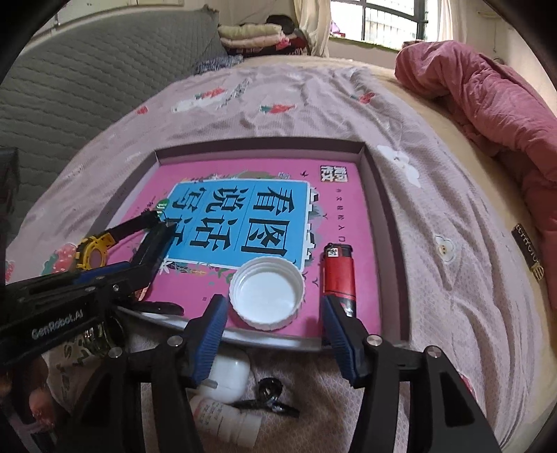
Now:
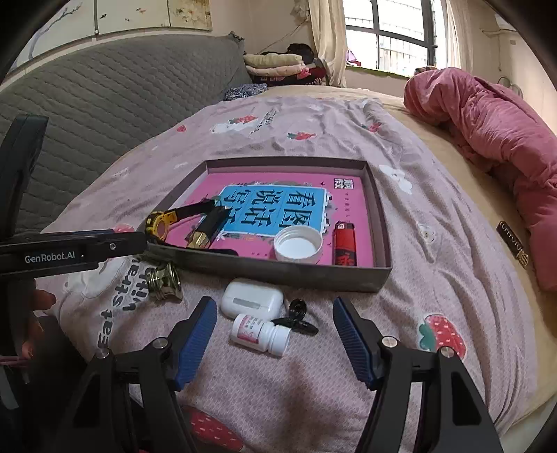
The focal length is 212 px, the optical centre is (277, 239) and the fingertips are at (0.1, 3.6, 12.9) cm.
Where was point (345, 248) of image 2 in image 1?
[340, 294]
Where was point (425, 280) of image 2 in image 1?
[443, 327]
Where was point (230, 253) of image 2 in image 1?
[169, 312]
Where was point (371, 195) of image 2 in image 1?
[376, 196]
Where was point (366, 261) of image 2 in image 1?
[369, 310]
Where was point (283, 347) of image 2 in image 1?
[253, 439]
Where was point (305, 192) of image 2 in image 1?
[280, 189]
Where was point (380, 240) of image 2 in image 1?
[391, 275]
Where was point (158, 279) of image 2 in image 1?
[94, 340]
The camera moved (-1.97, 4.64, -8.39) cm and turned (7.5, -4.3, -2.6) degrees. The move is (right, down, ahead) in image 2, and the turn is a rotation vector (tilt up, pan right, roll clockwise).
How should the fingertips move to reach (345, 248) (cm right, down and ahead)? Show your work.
Match in image 1: (340, 294)
Lens distortion: small
Corrected for the turn = (340, 294) rotated by (-7.5, 4.3, 2.6) degrees = (358, 330)
Disparity in y = 330 - 248 = 82 px
Pixels from centre = 330 - 239 = 91 px
Depth = (focal length * move down - pixels from centre * move ahead) / disparity = (212 * 4.64 - 91 * (-8.39)) / 82 = (983.68 - (-763.49)) / 82 = 1747.17 / 82 = 21.3 cm
Right of the camera ≈ 7.0 cm
Down from the camera ≈ 0.9 cm
Offset = (right, down, depth) - fingertips = (7.0, 0.9, 21.3) - (0.1, 3.6, 12.9) = (6.9, -2.7, 8.4) cm
Would the fingertips close on that exact spot? no
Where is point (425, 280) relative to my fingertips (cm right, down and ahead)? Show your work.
Match in image 1: (443, 327)
Lens distortion: too large to triangulate
Estimated depth ≈ 18.4 cm
Right of the camera ≈ 15.8 cm
Down from the camera ≈ 4.4 cm
Offset = (right, down, depth) - fingertips = (15.8, 4.4, 18.4) - (0.1, 3.6, 12.9) = (15.7, 0.8, 5.5) cm
Would the fingertips close on that exact spot? no
